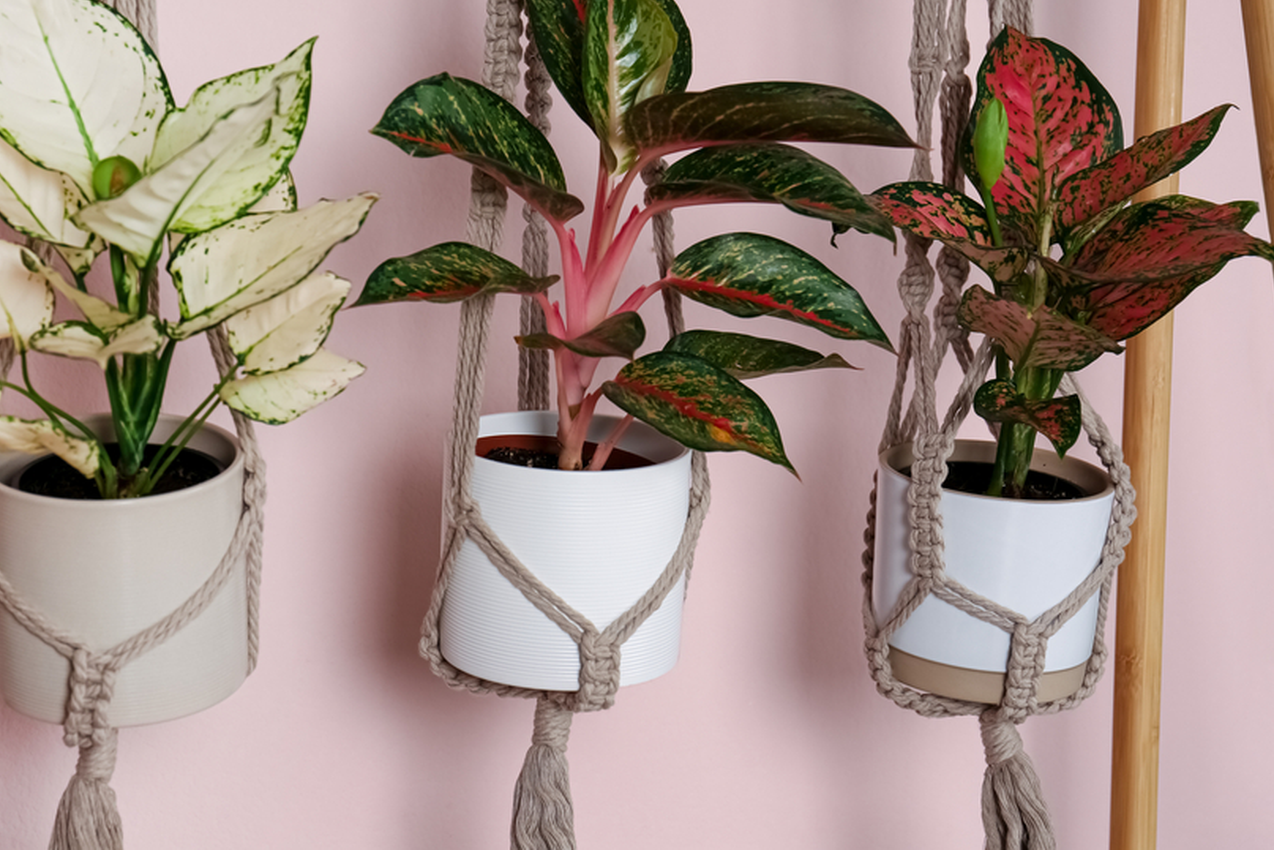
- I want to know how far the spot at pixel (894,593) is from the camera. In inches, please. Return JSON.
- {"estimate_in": 35.6}
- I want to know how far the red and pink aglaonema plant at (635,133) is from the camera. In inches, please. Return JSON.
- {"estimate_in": 32.7}
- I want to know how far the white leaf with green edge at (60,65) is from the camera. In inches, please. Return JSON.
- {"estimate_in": 29.8}
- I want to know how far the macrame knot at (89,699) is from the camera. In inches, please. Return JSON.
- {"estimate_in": 31.0}
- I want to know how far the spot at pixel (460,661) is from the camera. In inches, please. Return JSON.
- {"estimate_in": 34.3}
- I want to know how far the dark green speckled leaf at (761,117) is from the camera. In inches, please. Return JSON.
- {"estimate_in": 30.9}
